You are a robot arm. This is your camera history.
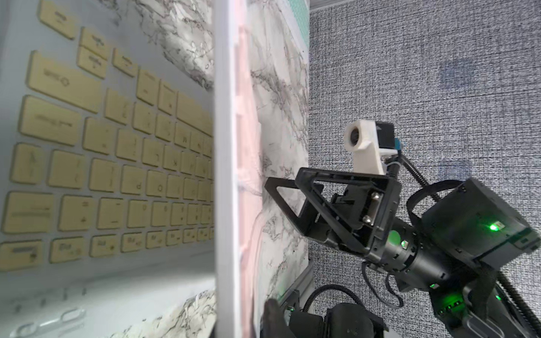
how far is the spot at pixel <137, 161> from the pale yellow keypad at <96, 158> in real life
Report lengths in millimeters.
approx 27 millimetres
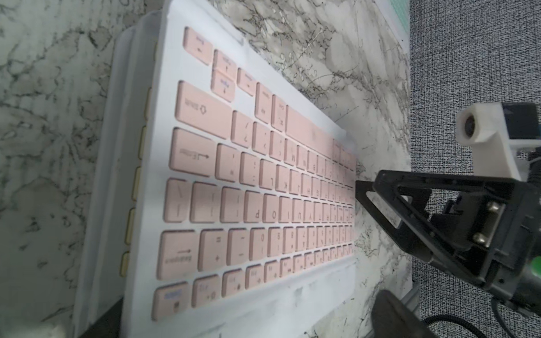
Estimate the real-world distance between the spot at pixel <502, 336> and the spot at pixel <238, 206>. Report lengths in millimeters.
About 701 millimetres, straight-line.
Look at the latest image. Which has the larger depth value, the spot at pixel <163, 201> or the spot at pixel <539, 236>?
The spot at pixel <539, 236>, I'd say.
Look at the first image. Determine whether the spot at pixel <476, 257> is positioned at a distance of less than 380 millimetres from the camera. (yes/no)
yes
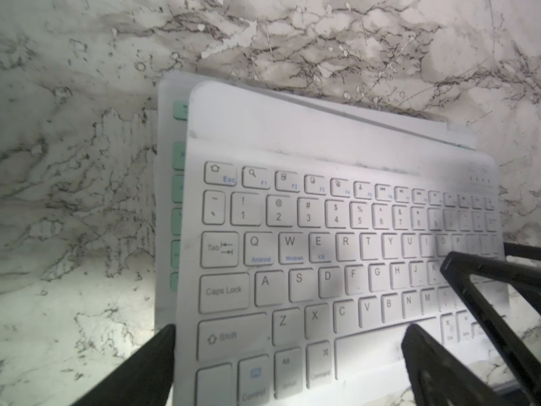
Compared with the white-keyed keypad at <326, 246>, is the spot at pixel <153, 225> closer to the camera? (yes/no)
no
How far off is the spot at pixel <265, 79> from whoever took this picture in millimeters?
Its depth is about 171 millimetres.
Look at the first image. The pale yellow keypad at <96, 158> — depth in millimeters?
Somewhere near 125 millimetres.
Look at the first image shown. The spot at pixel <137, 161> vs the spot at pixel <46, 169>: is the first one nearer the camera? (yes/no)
no
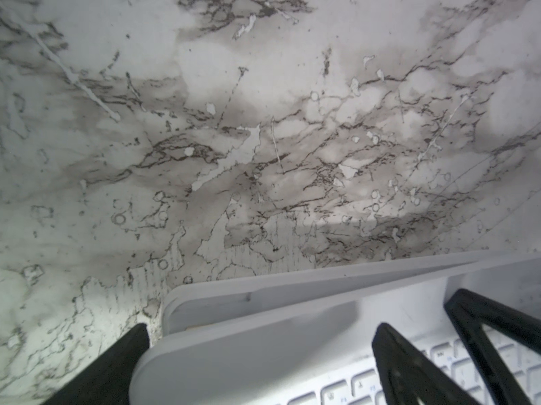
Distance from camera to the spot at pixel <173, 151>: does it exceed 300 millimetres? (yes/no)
no
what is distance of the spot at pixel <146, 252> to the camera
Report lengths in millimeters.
It's 115 millimetres away.
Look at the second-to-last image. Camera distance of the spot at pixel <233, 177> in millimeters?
It's about 99 millimetres away.
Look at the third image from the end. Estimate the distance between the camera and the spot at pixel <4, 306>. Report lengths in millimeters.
About 90 millimetres.
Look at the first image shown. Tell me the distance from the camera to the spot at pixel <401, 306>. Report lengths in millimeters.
Estimated at 631 millimetres.
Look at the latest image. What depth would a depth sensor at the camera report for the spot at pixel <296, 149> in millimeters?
About 132 millimetres from the camera.
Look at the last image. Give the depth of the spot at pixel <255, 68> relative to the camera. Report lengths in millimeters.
The camera is 121 millimetres from the spot at pixel <255, 68>.
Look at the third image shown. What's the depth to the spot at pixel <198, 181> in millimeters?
About 94 millimetres from the camera.
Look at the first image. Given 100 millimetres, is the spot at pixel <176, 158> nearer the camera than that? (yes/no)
no
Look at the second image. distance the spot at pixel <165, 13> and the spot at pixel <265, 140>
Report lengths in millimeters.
approx 69 millimetres
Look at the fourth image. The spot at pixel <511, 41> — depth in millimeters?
Somewhere near 166 millimetres.
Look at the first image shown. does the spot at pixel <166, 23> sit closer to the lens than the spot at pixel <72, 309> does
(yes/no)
no
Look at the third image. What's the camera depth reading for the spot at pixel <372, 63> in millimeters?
Approximately 191 millimetres.
